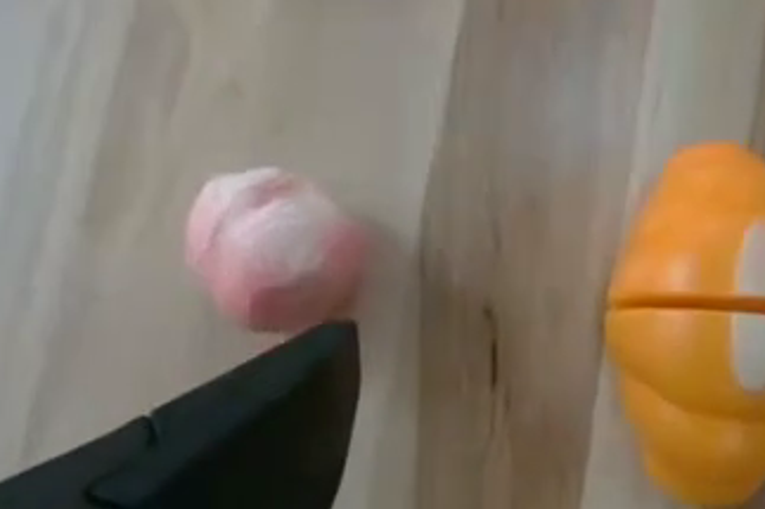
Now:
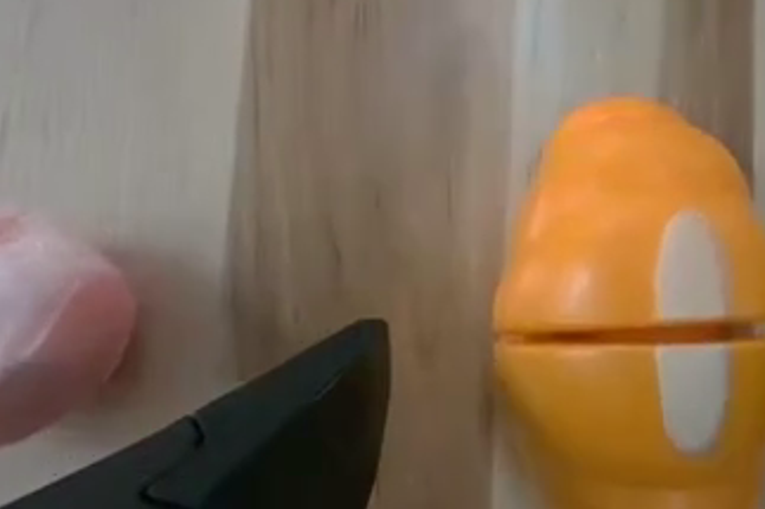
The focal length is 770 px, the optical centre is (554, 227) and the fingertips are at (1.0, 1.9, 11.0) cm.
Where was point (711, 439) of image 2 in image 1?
out of view
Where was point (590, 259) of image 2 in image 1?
[688, 249]
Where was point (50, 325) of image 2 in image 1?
[325, 252]
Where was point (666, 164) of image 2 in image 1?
[750, 190]
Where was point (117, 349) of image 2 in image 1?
[351, 280]
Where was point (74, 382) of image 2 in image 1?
[331, 295]
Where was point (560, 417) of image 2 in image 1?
[656, 359]
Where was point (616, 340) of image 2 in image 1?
[702, 307]
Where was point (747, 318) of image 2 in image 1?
out of view
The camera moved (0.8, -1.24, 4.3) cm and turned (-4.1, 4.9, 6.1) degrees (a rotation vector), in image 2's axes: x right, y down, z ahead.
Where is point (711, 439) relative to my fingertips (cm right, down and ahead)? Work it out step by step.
In image 1: out of view, so can't triangulate
Depth by eye ≈ 9.8 cm
Right of the camera = (x − centre x) × depth / focal length = (711 − 554) × 9.8 / 770 = 2.0 cm
Down from the camera = (y − centre y) × depth / focal length = (439 − 227) × 9.8 / 770 = 2.7 cm
Offset = (right, down, depth) − fingertips = (2.0, 2.7, 9.8) − (1.0, 1.9, 11.0) = (1.0, 0.8, -1.2) cm
Between the fingers? yes
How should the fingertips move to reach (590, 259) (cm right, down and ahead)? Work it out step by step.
In image 1: (688, 249)
Lens distortion: small
Corrected for the turn = (688, 249) rotated by (4.1, -4.9, -6.1) degrees = (620, 183)
Shift in y = 183 − 259 = -76 px
Pixels from centre = 183 − 227 = -44 px
Depth = (focal length × move down − pixels from centre × move ahead) / shift = (770 × (-1.24) − (-44) × 4.3) / (-76) = (-954.8 − (-189.2)) / (-76) = -765.6 / (-76) = 10.1 cm
Right of the camera = (x − centre x) × depth / focal length = (590 − 554) × 10.1 / 770 = 0.5 cm
Down from the camera = (y − centre y) × depth / focal length = (259 − 227) × 10.1 / 770 = 0.4 cm
Offset = (right, down, depth) − fingertips = (0.5, 0.4, 10.1) − (1.0, 1.9, 11.0) = (-0.5, -1.5, -0.9) cm
Between the fingers? maybe
